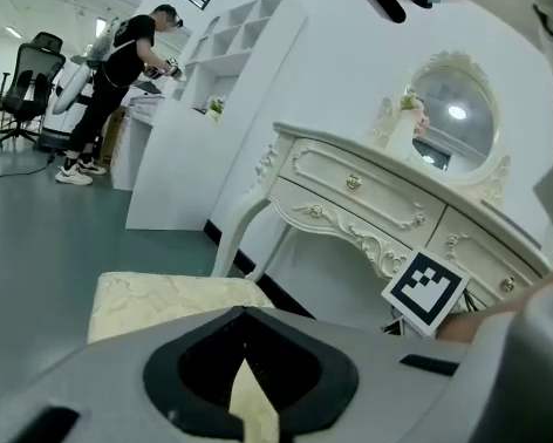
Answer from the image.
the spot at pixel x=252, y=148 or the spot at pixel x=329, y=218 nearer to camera The spot at pixel x=329, y=218, by the look of it.
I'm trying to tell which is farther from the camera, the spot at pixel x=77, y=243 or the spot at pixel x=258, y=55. The spot at pixel x=258, y=55 is the more distant one.
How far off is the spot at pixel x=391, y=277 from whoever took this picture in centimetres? Somewhere near 35.4 cm.
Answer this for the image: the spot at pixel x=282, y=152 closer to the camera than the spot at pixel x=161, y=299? No
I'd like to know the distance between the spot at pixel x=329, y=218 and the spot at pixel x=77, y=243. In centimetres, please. It comes to 100.6 cm.
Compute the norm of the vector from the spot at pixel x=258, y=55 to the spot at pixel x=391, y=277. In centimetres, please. About 126.0 cm, straight-line.
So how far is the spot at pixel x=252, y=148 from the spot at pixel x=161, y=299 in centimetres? Around 107.9 cm.
